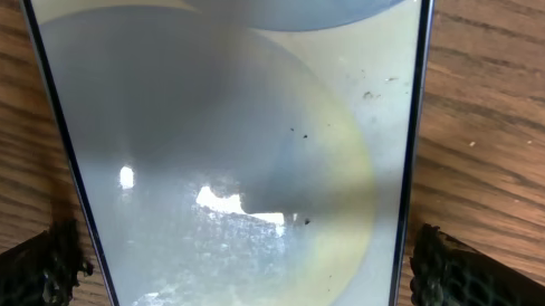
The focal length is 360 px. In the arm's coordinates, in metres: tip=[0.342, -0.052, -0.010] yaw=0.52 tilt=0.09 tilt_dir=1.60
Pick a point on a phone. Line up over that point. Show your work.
Phone: at (236, 107)
Going straight down, the gripper lands at: (244, 248)
Error right in the image ≈ -0.002 m
Error up in the image ≈ 0.040 m
Image right, in the arm's axes = (cos(yaw), sin(yaw)) = (cos(0.52), sin(0.52)) = (0.868, 0.497)
Image up, in the arm's axes = (-sin(yaw), cos(yaw)) = (-0.497, 0.868)
Move = error right × image right + error up × image up = -0.002 × (0.868, 0.497) + 0.040 × (-0.497, 0.868) = (-0.022, 0.034) m
New position = tip + move = (0.342, -0.052) + (-0.022, 0.034) = (0.320, -0.018) m
Length of the move = √((-0.022)² + 0.034²) = 0.040 m
Already lined up (within 0.02 m)? 0.040 ≥ 0.02, so no
